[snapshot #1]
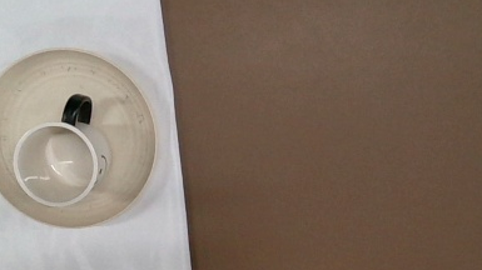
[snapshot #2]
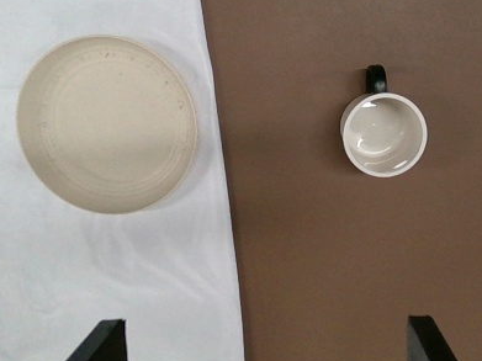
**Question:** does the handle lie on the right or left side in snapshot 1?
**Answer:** left

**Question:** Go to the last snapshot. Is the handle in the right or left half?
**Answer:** right

